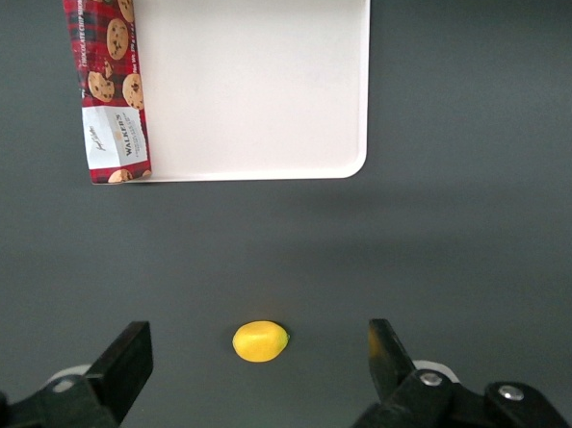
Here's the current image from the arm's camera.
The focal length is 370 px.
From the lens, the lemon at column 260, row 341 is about fifty-five centimetres away.
